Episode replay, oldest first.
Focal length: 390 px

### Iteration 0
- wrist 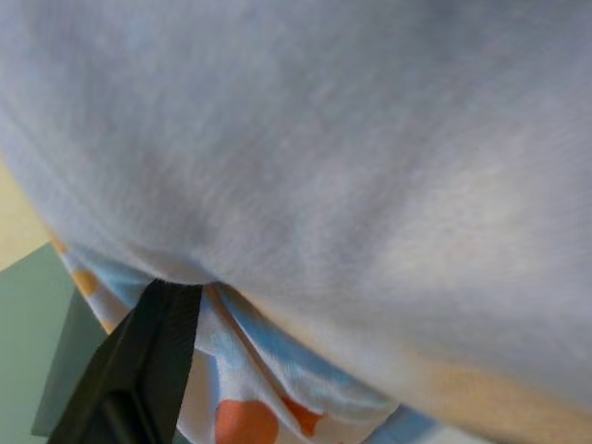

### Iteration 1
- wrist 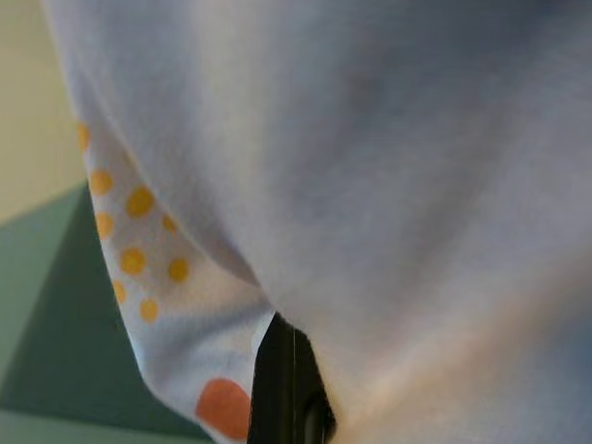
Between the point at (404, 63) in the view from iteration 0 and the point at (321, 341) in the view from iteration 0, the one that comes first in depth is the point at (404, 63) in the view from iteration 0.
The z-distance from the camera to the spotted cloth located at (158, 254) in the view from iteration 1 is 4.3 inches.
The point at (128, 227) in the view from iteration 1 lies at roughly 4.2 inches from the camera.
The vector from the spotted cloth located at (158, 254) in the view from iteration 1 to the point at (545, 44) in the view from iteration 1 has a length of 3.9 inches.
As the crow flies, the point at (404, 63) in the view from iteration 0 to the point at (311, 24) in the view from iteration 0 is 0.7 inches.
